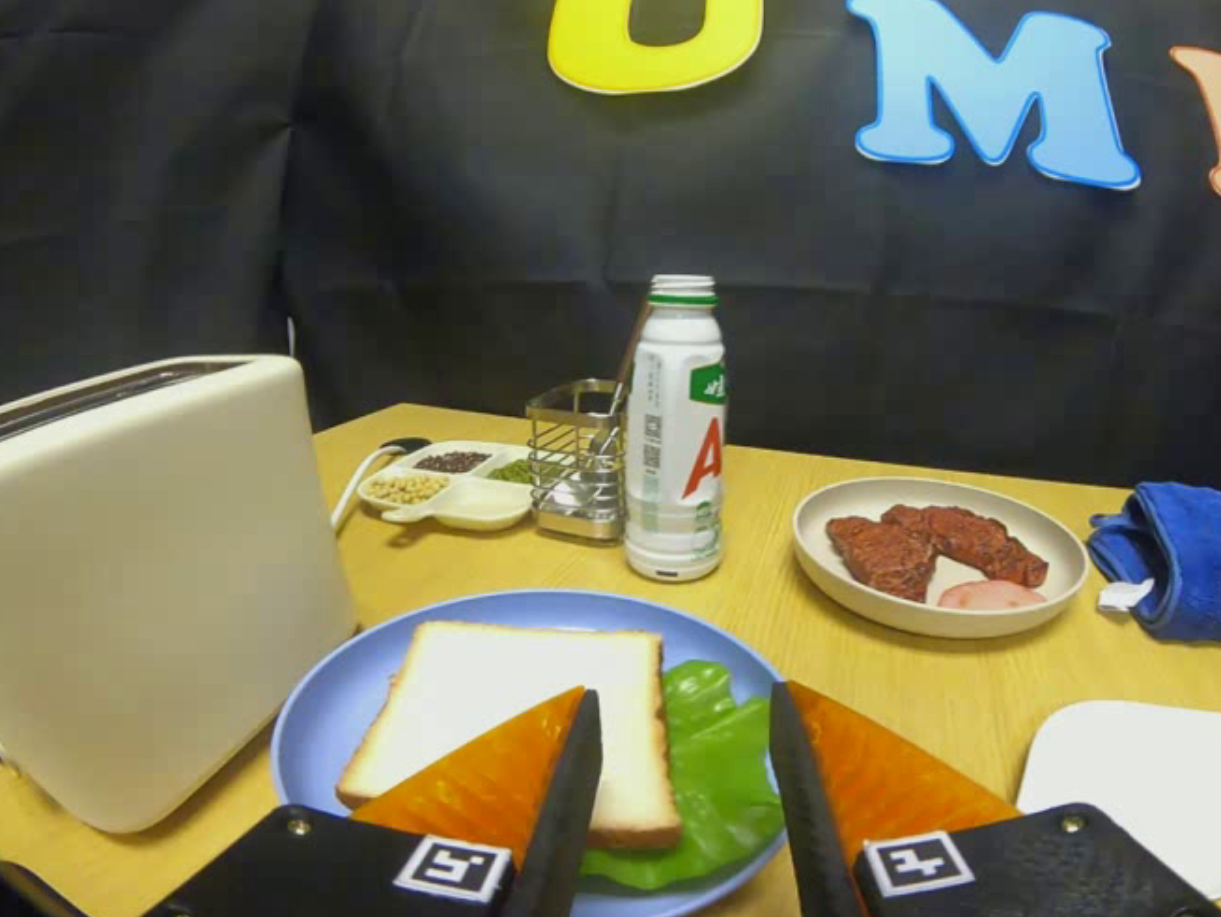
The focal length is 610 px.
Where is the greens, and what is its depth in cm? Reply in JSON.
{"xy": [719, 775], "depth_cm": 17.8}
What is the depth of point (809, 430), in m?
0.704
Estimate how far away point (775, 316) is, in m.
0.669
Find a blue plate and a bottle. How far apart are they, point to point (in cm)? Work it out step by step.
Blue plate: at (331, 727), depth ≈ 19.8 cm
Bottle: at (676, 437), depth ≈ 35.6 cm
Gap across the image ≈ 20.0 cm
Depth gap = 35.6 - 19.8 = 15.8 cm
Total distance = sqrt(gap across the image^2 + depth gap^2) = sqrt(20.0^2 + 15.8^2) = 25.5 cm
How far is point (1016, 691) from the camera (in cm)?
26.7
